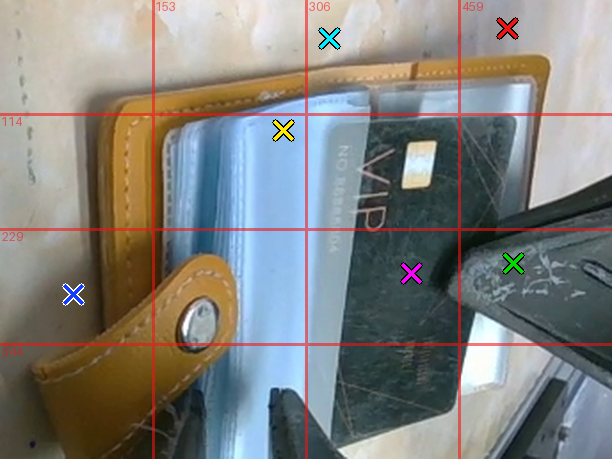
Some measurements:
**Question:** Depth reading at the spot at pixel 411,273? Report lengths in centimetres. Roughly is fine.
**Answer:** I'd estimate 19 centimetres.

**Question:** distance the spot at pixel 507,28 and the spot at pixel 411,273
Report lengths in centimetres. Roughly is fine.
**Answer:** 13 centimetres or so.

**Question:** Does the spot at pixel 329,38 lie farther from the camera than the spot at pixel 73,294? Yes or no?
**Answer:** yes

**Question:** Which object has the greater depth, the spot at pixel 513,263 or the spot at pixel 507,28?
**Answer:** The spot at pixel 507,28 is farther.

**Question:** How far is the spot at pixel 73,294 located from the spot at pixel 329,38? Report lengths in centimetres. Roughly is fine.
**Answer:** About 9 centimetres, straight-line.

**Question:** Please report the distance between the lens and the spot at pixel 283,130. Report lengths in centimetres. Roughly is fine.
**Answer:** Depth: 15 centimetres.

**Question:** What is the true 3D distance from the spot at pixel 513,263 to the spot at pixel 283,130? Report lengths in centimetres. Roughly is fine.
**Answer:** It's about 8 centimetres.

